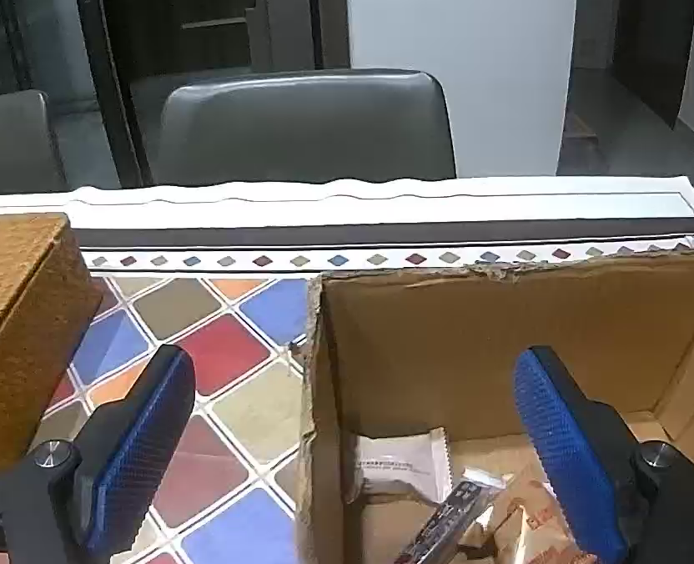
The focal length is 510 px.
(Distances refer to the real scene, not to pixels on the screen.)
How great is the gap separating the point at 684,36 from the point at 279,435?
283.4 cm

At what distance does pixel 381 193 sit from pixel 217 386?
0.973ft

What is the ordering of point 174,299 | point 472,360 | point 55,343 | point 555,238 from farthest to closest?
point 555,238 → point 174,299 → point 55,343 → point 472,360

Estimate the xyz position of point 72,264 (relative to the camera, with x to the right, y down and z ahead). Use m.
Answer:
(-0.240, -0.009, 0.404)

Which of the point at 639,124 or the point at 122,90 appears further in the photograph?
the point at 639,124

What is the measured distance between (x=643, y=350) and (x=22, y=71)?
1790 mm

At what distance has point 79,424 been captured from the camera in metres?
0.345

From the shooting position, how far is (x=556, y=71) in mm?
1200

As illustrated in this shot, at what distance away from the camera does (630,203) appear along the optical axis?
0.526 metres

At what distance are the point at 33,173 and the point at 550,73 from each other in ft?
4.015

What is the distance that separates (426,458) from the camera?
0.286m

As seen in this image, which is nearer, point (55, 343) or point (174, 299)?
point (55, 343)

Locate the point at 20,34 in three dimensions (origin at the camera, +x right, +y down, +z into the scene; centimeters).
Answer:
(-106.6, -75.7, 126.8)

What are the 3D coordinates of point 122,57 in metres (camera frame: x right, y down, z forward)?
(-0.718, -0.686, 1.398)

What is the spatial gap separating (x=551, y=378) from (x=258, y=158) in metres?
0.561

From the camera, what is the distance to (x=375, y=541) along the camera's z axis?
270mm

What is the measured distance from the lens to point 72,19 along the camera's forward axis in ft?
4.114

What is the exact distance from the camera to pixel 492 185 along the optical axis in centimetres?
57.1

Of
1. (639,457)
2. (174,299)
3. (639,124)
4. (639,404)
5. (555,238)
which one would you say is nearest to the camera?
(639,457)

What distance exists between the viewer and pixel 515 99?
4.141ft

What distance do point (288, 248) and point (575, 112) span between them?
8.258 feet

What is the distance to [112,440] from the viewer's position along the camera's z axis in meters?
0.086
